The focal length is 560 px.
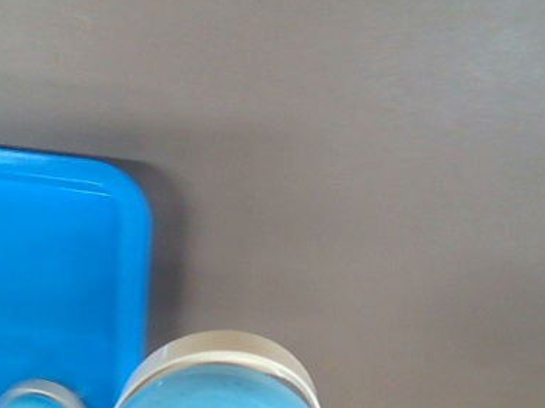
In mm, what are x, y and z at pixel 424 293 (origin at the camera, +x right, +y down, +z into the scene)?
(95, 56, 351)

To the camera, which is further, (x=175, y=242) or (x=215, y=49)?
(x=175, y=242)

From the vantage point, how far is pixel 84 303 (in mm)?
362

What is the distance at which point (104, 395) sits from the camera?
14.71 inches

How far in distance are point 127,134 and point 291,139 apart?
101 millimetres

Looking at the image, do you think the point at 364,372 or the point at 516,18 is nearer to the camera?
the point at 516,18

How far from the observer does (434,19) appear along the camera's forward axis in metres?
0.32

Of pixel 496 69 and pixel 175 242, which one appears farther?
pixel 175 242

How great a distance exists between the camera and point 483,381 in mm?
359

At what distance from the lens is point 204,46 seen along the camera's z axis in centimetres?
33.2

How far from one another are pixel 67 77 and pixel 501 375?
1.087 feet

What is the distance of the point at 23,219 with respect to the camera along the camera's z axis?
0.35 meters

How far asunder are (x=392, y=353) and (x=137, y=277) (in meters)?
0.17

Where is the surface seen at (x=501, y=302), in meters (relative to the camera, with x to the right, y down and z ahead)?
(0.142, 0.061, 0.349)

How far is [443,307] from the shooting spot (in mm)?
351

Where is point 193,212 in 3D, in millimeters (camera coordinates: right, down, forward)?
(-50, 6, 350)

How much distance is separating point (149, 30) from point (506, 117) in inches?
8.42

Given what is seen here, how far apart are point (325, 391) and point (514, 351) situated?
0.12 meters

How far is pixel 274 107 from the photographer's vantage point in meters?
0.34

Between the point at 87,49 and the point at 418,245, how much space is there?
0.766 feet

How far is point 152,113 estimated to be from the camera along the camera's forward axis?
34.1 cm
